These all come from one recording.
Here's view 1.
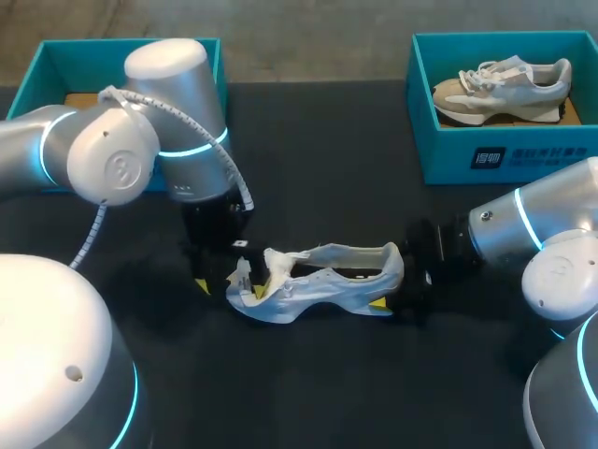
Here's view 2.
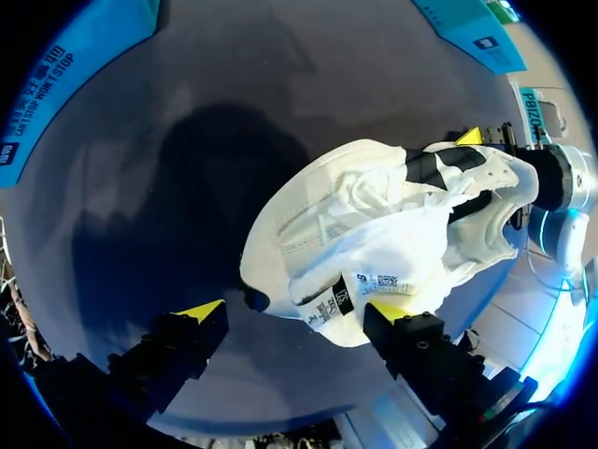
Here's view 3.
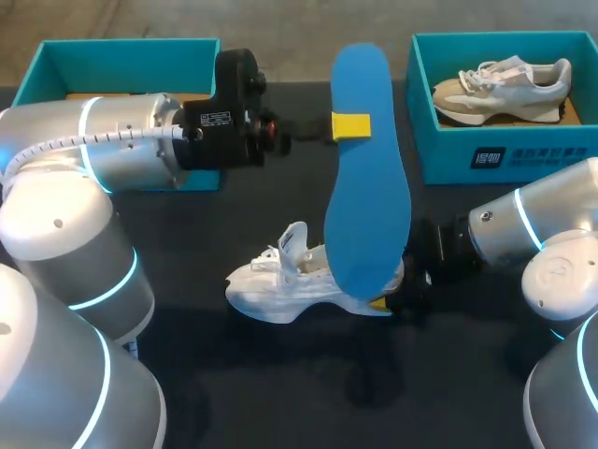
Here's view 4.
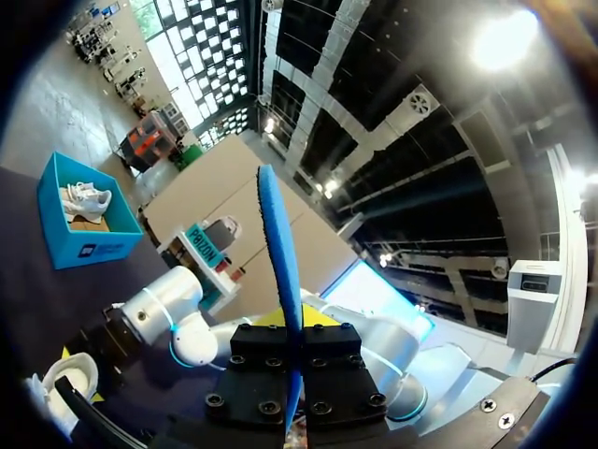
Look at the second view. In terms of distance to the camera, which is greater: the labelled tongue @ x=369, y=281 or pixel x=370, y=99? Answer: pixel x=370, y=99
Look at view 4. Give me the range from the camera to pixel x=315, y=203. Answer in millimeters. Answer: 8194
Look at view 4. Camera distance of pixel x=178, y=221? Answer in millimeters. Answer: 2066
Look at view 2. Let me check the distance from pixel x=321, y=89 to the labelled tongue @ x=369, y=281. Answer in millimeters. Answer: 150
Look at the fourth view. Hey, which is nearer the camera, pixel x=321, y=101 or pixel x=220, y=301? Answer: pixel x=220, y=301
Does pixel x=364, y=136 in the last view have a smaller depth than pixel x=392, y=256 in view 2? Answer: nope
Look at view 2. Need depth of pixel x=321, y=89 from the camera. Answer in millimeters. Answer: 134
